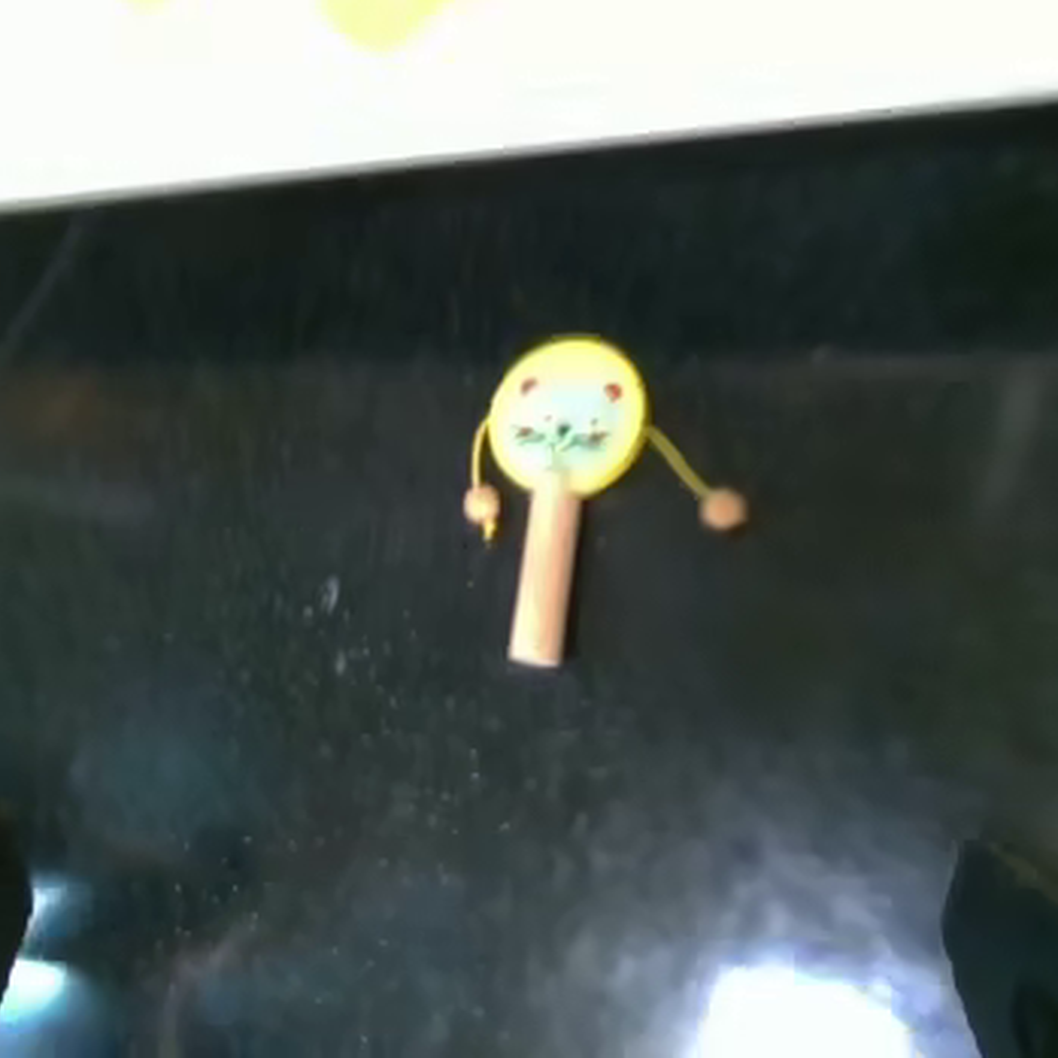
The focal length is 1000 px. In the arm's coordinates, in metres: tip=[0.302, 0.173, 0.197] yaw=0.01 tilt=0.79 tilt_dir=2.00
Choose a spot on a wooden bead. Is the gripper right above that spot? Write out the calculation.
Wooden bead: pixel (723, 510)
Where the gripper would land: (761, 774)
Error right in the picture ≈ -0.007 m
Error up in the picture ≈ 0.071 m
Picture right, in the arm's axes = (cos(yaw), sin(yaw)) = (cos(0.01), sin(0.01)) = (1.000, 0.010)
Picture up, in the arm's axes = (-sin(yaw), cos(yaw)) = (-0.010, 1.000)
Move = error right × picture right + error up × picture up = -0.007 × (1.000, 0.010) + 0.071 × (-0.010, 1.000) = (-0.008, 0.071) m
Goal = tip + move = (0.302, 0.173) + (-0.008, 0.071) = (0.294, 0.244) m
Distance to move = √((-0.008)² + 0.071²) = 0.071 m
Lined up (within 0.02 m)? 0.071 ≥ 0.02, so no
